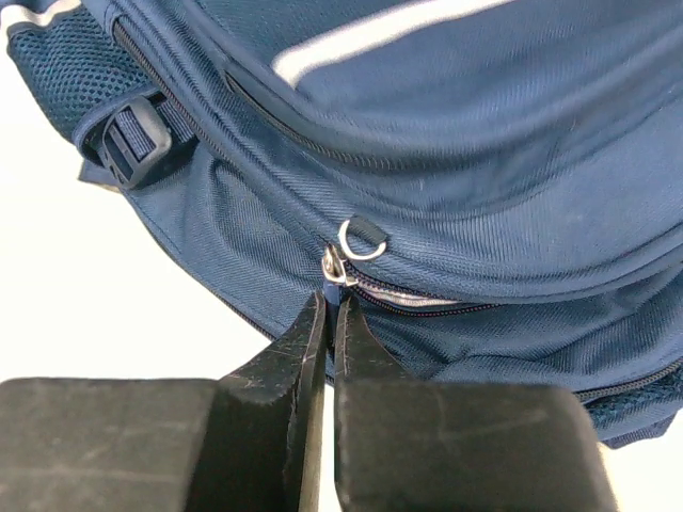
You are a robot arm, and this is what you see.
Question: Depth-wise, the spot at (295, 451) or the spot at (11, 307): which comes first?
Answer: The spot at (295, 451)

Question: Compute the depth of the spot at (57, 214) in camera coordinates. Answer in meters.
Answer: Approx. 0.262 m

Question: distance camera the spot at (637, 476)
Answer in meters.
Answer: Approx. 0.230 m

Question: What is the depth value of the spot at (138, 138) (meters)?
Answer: Approx. 0.187 m

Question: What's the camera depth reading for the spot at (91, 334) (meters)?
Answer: Approx. 0.249 m

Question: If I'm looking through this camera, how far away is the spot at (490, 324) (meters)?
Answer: Approx. 0.145 m

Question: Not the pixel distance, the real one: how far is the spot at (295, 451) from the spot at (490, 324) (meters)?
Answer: Approx. 0.101 m

